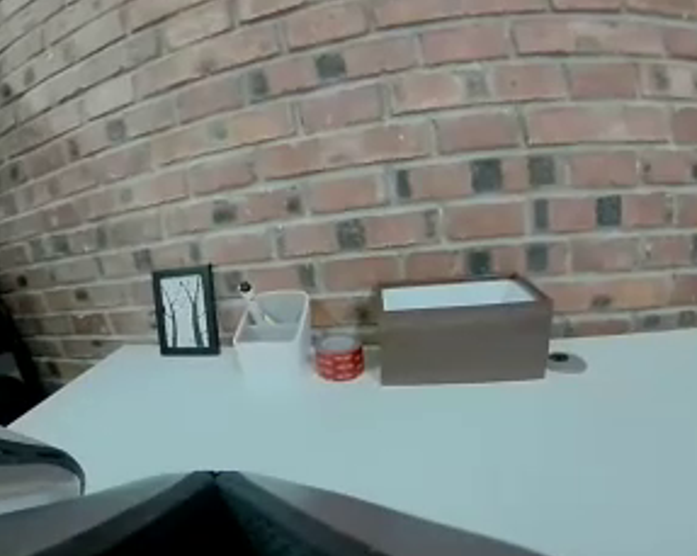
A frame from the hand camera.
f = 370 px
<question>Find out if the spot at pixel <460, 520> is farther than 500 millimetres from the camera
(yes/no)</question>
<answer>No</answer>
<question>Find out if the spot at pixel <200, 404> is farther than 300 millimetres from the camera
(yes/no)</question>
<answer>Yes</answer>
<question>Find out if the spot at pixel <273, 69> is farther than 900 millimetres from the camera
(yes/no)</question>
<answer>No</answer>
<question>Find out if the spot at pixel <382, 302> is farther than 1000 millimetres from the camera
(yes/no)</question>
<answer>No</answer>
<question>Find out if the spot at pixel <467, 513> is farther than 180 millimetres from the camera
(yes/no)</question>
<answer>Yes</answer>
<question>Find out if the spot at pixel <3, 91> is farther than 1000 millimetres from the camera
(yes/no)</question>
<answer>No</answer>
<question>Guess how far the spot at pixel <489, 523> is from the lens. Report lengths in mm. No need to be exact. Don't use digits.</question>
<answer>Two hundred fifty-eight millimetres</answer>
